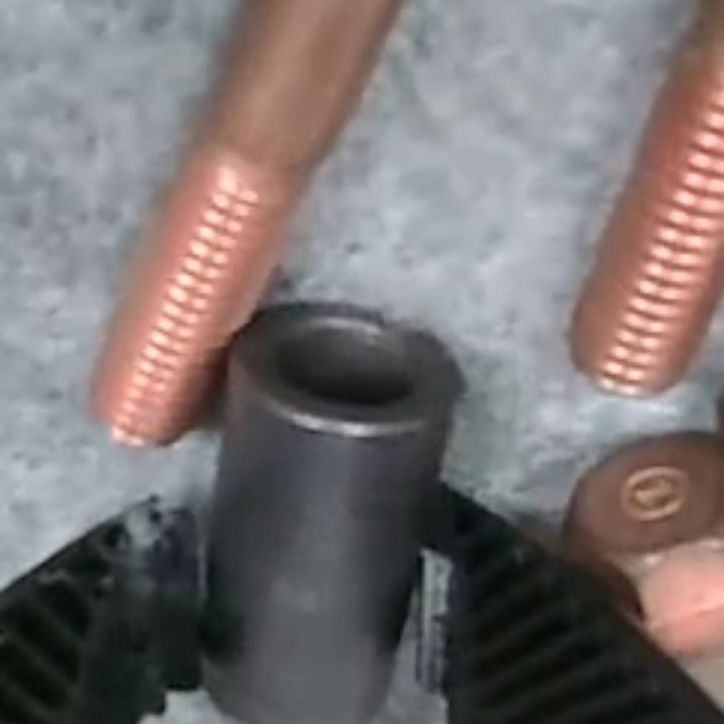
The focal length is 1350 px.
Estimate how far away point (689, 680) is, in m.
0.10
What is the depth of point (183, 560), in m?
0.12
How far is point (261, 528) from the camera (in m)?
0.12
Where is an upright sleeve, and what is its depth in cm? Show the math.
Pixel: (327, 477)
Edge pixels: (209, 496), (422, 543)
Size in pixels = sqrt((422 - 209)^2 + (543 - 496)^2) = 218 px
Real size ≈ 2.0 cm
Distance from the camera = focal length * real size / size in pixels = 1350 * 2.0 / 218 = 12.4 cm
